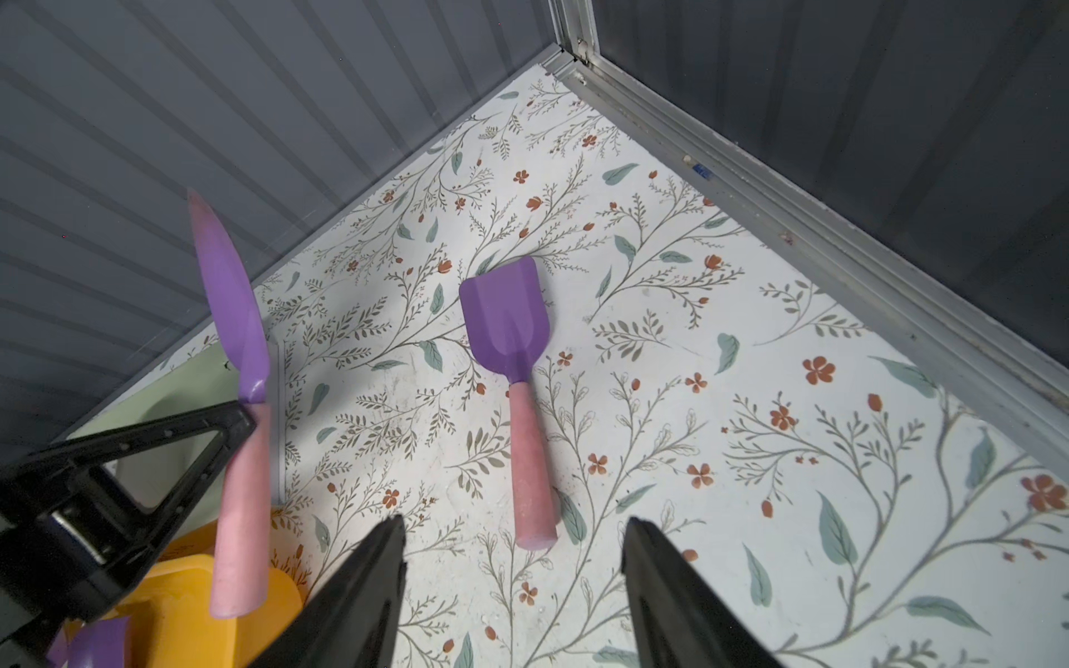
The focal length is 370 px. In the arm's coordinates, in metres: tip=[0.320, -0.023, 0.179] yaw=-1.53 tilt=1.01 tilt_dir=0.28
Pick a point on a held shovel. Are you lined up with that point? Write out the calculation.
Held shovel: pixel (232, 301)
Where the gripper would land if it went straight down: (614, 545)
Offset right in the image: about -0.168 m
Offset up in the image: about 0.107 m
Image right, in the arm's axes = (cos(yaw), sin(yaw)) = (cos(-1.53), sin(-1.53)) = (0.041, -0.999)
Image up, in the arm's axes = (-sin(yaw), cos(yaw)) = (0.999, 0.041)
Move = offset right * image right + offset up * image up = -0.168 * (0.041, -0.999) + 0.107 * (0.999, 0.041) = (0.100, 0.172) m
Goal = tip + move = (0.320, -0.023) + (0.100, 0.172) = (0.420, 0.149) m
Length of the move = sqrt(0.100^2 + 0.172^2) = 0.199 m
Lined up (within 0.02 m)? 0.199 >= 0.02, so no
